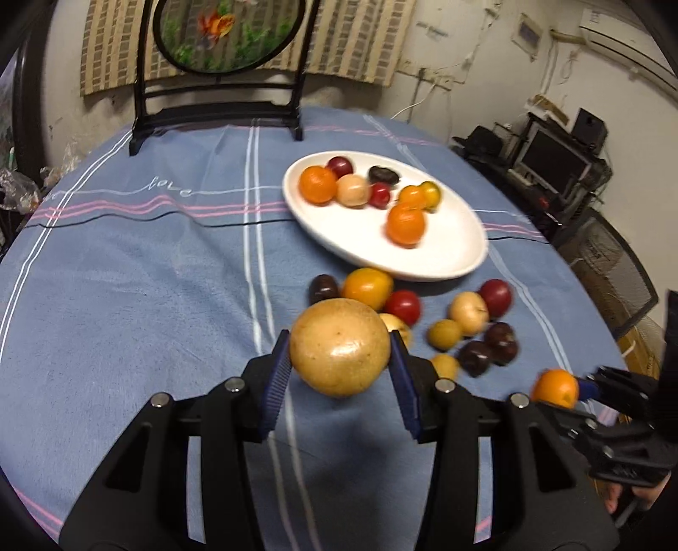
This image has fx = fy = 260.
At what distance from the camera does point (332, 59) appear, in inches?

32.5 in

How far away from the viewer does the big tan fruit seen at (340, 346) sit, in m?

0.100 m

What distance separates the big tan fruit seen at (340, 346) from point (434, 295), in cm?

16.9 cm

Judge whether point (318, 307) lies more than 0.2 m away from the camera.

no

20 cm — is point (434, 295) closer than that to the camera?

no

